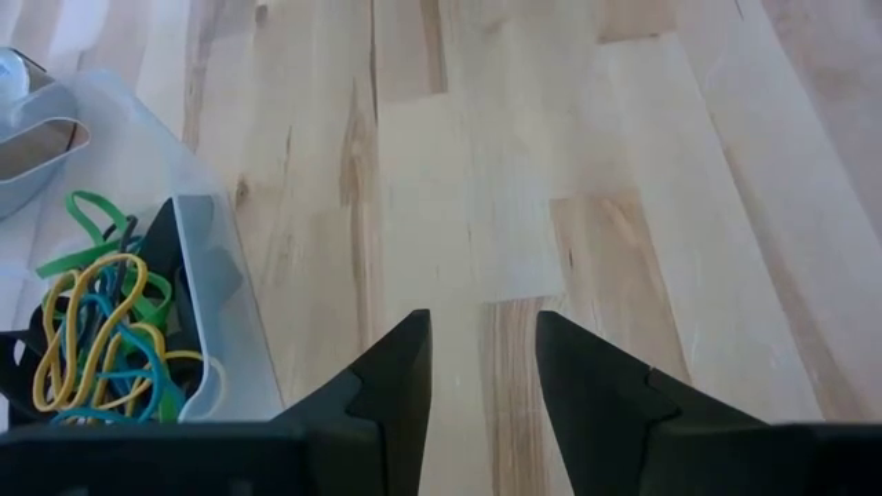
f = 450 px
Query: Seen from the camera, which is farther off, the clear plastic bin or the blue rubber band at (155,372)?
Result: The clear plastic bin is further.
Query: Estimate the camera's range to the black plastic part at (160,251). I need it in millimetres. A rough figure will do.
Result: 226 millimetres.
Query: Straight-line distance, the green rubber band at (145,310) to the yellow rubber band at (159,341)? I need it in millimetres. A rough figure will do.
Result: Best guess: 21 millimetres.
